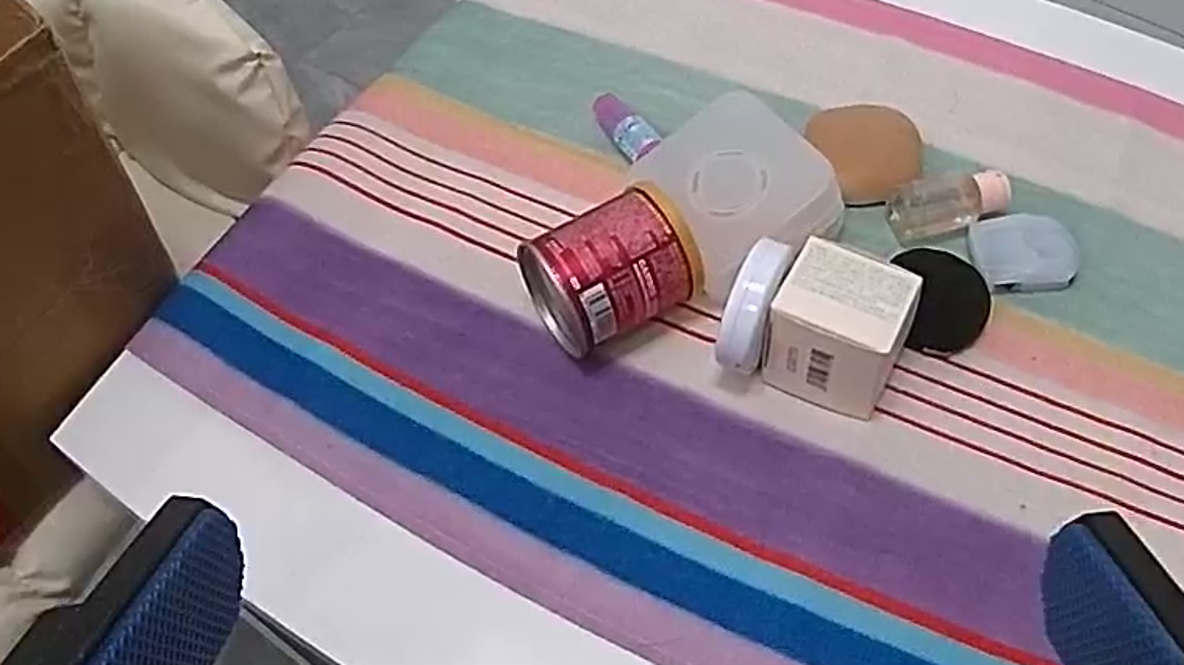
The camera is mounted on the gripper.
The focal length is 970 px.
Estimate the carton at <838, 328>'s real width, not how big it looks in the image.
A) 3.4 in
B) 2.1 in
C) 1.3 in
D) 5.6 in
B
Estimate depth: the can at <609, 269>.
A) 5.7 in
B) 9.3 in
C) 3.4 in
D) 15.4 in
D
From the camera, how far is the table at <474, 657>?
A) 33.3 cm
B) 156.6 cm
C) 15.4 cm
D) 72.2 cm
A
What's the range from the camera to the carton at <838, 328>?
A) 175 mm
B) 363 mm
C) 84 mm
B
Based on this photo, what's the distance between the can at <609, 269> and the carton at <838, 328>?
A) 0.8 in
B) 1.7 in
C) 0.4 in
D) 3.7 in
D
